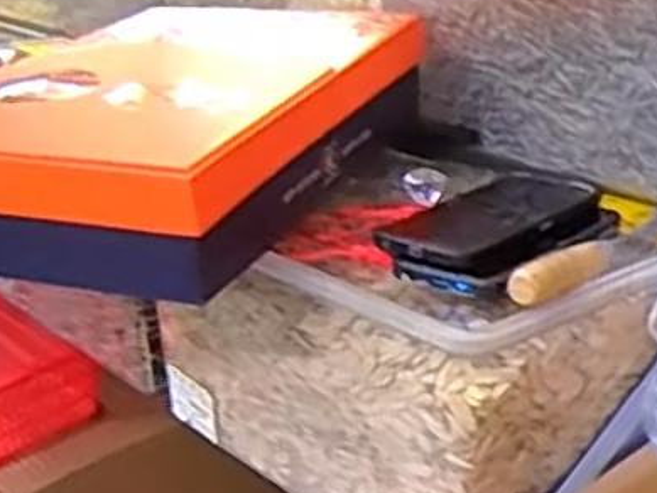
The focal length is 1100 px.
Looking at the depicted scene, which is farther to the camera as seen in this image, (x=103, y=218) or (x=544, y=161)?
(x=544, y=161)

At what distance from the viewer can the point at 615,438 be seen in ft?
2.28

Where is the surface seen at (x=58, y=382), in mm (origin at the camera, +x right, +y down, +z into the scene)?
(-293, 149, 1232)

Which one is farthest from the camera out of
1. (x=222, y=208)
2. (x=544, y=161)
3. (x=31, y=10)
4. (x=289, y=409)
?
(x=31, y=10)

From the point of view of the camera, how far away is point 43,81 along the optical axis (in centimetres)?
80.8

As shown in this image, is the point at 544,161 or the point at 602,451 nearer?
the point at 602,451

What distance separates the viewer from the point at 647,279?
692 mm

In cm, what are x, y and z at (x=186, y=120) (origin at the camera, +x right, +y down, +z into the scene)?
(-9.6, -8.6, 77.5)

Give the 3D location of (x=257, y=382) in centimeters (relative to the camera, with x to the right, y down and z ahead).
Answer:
(-5.0, 9.8, 79.8)

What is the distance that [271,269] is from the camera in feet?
2.43

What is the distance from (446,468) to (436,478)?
0.044ft

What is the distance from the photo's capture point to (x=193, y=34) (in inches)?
36.51

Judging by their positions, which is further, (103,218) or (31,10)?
(31,10)

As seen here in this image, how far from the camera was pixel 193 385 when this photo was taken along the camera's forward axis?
87.2cm

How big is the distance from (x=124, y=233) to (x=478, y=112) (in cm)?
36.0

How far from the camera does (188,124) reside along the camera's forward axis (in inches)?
30.58

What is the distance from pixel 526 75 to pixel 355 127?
0.14 metres

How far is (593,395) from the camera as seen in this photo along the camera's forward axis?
69.4 centimetres

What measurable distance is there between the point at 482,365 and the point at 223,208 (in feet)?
0.58

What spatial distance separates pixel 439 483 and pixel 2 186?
0.31m

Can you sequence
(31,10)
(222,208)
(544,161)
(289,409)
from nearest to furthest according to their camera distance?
(222,208) → (289,409) → (544,161) → (31,10)

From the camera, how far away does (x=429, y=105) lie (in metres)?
0.96

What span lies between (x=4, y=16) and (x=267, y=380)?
101.4 cm
